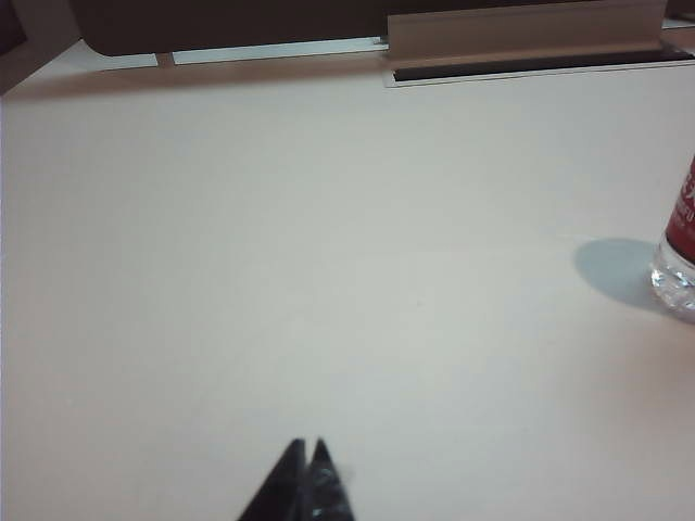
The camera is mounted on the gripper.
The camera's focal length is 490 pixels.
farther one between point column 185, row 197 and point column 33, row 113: Point column 33, row 113
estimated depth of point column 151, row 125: 55.1 cm
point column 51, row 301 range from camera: 32.2 cm
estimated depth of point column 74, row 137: 53.5 cm
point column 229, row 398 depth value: 25.2 cm
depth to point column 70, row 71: 73.9 cm
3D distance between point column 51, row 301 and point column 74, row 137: 28.8 cm
